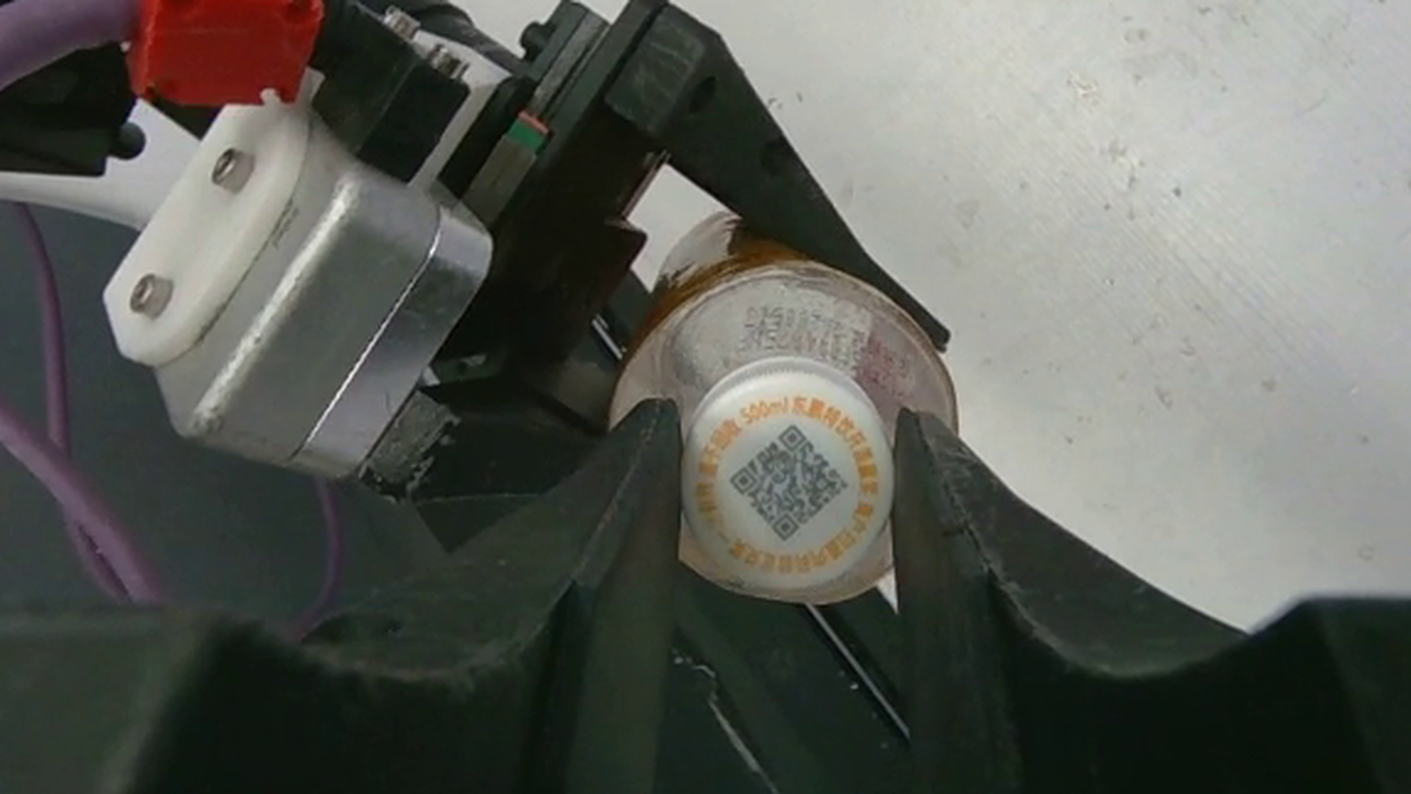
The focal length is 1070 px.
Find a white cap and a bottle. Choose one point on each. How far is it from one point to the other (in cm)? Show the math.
White cap: at (787, 451), depth ~ 14.9 cm
Bottle: at (787, 362), depth ~ 15.5 cm
Difference in the image plane ~ 1.2 cm
Depth difference = 15.5 - 14.9 = 0.6 cm
Distance = sqrt(difference in the image plane**2 + depth difference**2) = sqrt(1.2**2 + 0.6**2) = 1.3 cm
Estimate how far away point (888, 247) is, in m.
0.52
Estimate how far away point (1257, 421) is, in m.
0.47
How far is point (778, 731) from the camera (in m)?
0.50
